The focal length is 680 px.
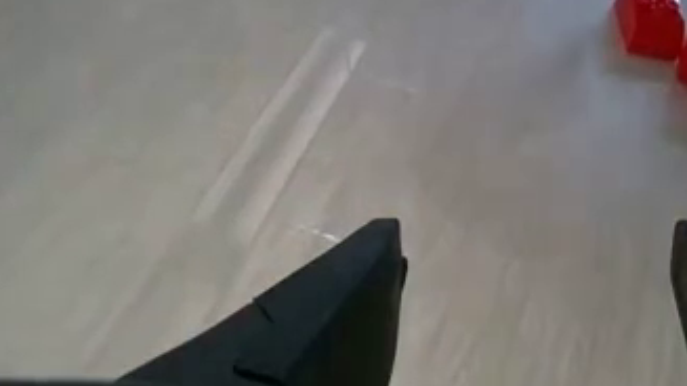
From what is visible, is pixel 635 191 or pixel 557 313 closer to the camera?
pixel 557 313

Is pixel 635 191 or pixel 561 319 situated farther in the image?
pixel 635 191

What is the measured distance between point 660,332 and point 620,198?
0.222 ft

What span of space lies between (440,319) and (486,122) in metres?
0.11

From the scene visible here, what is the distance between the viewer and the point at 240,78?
319 millimetres

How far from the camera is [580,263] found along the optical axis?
0.895 feet

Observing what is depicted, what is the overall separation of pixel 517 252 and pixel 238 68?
15.3 centimetres

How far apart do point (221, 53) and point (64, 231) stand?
0.11m

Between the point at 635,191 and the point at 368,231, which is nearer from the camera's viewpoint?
the point at 368,231

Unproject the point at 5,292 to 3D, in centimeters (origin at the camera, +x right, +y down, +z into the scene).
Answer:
(-10.7, 3.1, 24.3)

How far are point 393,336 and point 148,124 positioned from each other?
0.711ft

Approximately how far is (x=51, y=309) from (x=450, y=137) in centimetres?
17.0

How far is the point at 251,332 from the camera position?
0.07m

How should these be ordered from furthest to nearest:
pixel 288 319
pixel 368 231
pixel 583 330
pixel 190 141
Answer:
pixel 190 141 → pixel 583 330 → pixel 368 231 → pixel 288 319

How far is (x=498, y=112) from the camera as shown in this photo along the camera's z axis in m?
0.32

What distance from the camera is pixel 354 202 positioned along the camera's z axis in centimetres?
28.1

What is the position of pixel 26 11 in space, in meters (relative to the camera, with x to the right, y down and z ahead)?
(-0.142, -0.084, 0.330)

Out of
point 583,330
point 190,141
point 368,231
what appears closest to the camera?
point 368,231

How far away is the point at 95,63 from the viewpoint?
31.4cm

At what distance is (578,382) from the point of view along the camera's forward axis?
0.24 metres

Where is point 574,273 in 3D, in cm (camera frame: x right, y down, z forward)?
(9.4, 3.3, 26.9)

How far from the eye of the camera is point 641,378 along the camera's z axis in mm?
243

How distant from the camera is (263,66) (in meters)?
0.33
